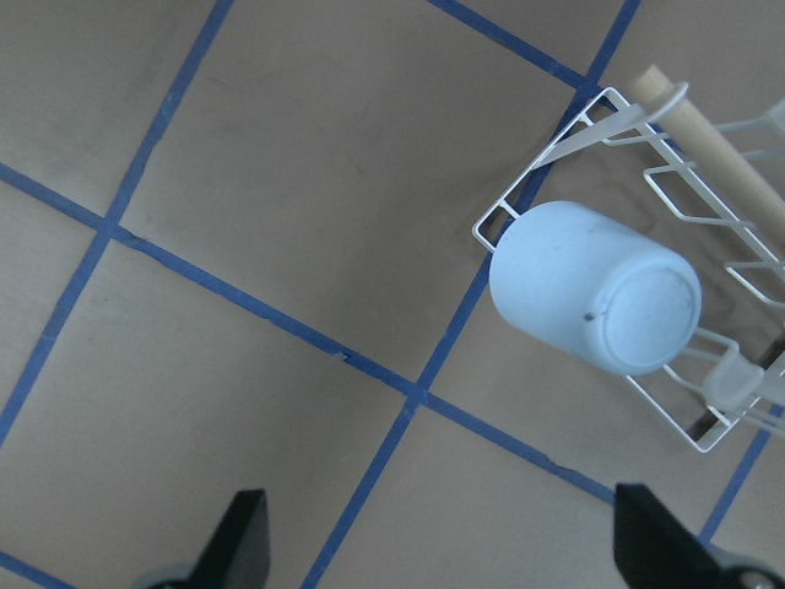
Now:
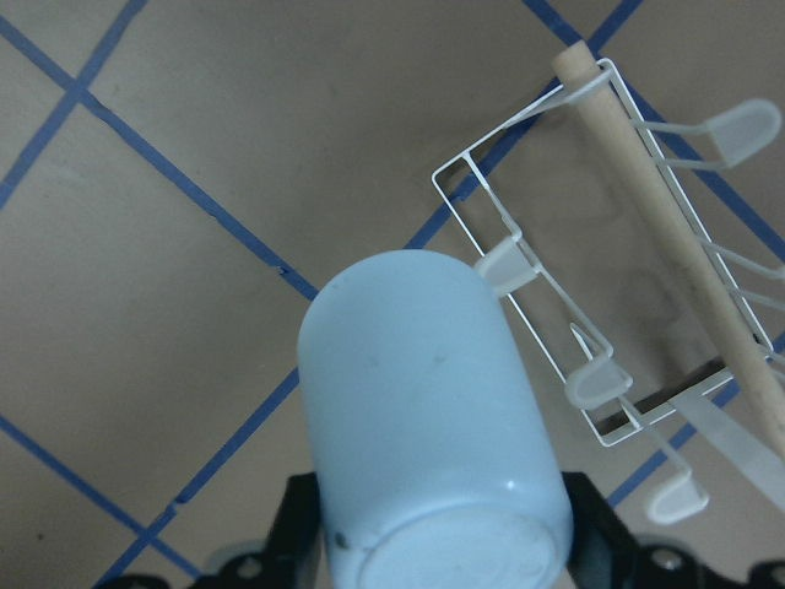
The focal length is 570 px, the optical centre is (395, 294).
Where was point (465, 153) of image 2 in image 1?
[501, 201]
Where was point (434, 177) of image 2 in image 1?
[477, 229]
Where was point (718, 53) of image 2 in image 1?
[702, 62]
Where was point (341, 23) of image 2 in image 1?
[356, 110]
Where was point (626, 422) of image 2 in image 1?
[715, 423]
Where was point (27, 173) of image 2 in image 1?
[68, 321]
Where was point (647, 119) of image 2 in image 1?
[656, 133]
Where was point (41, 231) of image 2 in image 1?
[91, 376]
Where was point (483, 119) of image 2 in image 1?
[508, 167]
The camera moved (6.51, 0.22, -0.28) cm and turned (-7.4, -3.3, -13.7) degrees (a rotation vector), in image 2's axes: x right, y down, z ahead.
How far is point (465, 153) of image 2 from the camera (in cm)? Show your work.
In image 1: (501, 201)
Lens distortion: small
With the camera's turn undone = (501, 201) rotated by (7.4, 3.3, 13.7) degrees = (567, 156)
Parallax in x = 567 - 465 = 102 px
Pixels from centre = 567 - 395 = 172 px
Depth = (focal length * move right - pixels from centre * move ahead) / parallax = (570 * 6.51 - 172 * (-0.28)) / 102 = (3710.7 - (-48.16)) / 102 = 3758.86 / 102 = 36.9 cm
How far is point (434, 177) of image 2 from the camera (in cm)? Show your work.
In image 1: (477, 229)
Lens distortion: small
With the camera's turn undone = (477, 229) rotated by (7.4, 3.3, 13.7) degrees = (535, 179)
Parallax in x = 535 - 434 = 101 px
Pixels from centre = 535 - 395 = 140 px
Depth = (focal length * move right - pixels from centre * move ahead) / parallax = (570 * 6.51 - 140 * (-0.28)) / 101 = (3710.7 - (-39.2)) / 101 = 3749.9 / 101 = 37.1 cm
